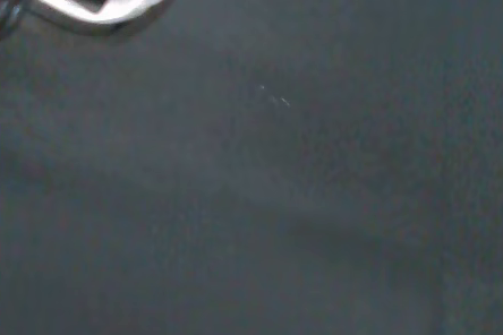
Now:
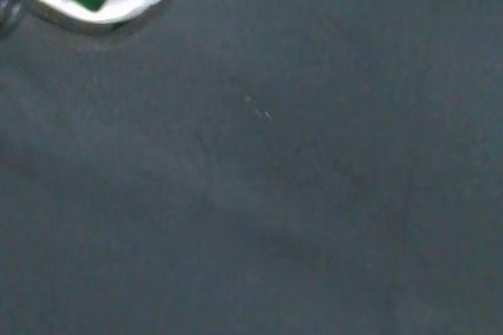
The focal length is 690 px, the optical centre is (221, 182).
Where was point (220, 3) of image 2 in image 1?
out of view
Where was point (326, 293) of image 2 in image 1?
[365, 277]
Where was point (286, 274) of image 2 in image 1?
[319, 261]
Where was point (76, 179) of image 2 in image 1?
[92, 185]
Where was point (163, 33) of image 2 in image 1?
[168, 32]
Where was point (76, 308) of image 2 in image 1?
[103, 314]
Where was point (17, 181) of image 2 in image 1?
[32, 193]
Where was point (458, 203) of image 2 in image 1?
[500, 170]
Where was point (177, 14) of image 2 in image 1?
[180, 11]
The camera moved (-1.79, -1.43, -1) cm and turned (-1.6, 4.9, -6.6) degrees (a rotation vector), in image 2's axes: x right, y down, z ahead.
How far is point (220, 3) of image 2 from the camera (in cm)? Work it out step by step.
Match in image 1: out of view, so can't triangulate
Depth by eye ≈ 39.1 cm
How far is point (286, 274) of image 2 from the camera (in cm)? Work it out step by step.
Match in image 1: (319, 261)
Lens distortion: small
With the camera's turn undone = (319, 261) rotated by (1.6, -4.9, 6.6) degrees = (251, 248)
Parallax in x = 251 - 286 = -35 px
Pixels from centre = 251 - 221 = 30 px
Depth = (focal length × move right - pixels from centre × move ahead) / parallax = (690 × (-1.79) - 30 × (-1)) / (-35) = (-1235.1 - (-30)) / (-35) = -1205.1 / (-35) = 34.4 cm
